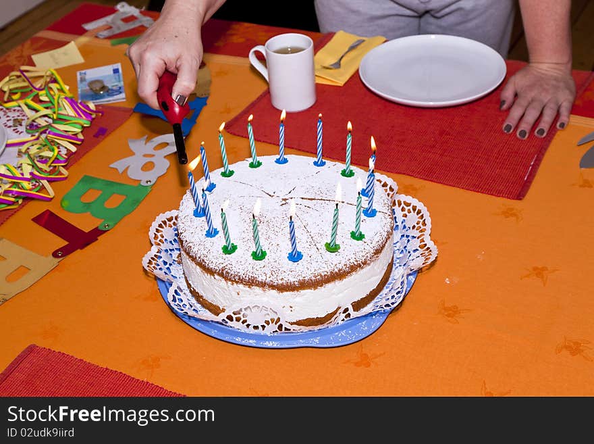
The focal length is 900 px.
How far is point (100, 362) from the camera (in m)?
1.103
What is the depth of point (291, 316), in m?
1.098
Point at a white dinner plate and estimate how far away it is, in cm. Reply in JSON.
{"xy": [432, 69], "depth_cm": 150.7}
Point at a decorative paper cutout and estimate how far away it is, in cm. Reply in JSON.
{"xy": [102, 198], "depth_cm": 132.7}
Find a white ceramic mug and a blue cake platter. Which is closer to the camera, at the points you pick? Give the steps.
White ceramic mug: at (287, 71), depth: about 142.2 cm
Blue cake platter: at (292, 340), depth: about 109.2 cm
Depths: 109.2 < 142.2
Answer: blue cake platter
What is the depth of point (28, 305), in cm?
117.3
